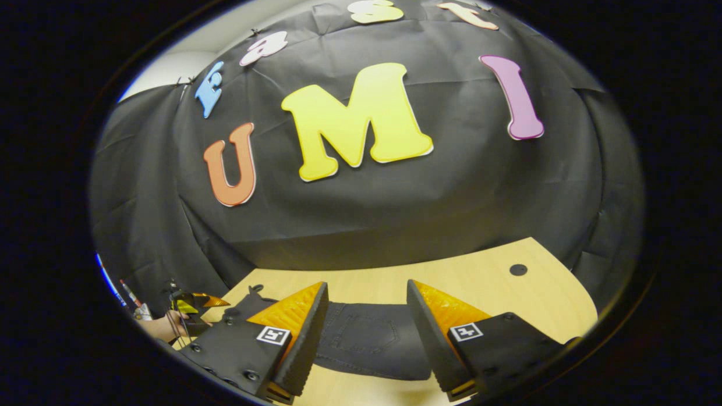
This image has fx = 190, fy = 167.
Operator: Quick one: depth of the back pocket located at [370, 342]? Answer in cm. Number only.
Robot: 27.2
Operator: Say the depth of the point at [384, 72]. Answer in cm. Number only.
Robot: 37.9
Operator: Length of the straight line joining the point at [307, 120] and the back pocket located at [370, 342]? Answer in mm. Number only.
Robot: 626
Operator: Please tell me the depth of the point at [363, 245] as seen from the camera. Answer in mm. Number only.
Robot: 553
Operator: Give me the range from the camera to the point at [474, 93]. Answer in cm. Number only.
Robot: 34.3
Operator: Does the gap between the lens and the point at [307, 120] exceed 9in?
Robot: Yes.
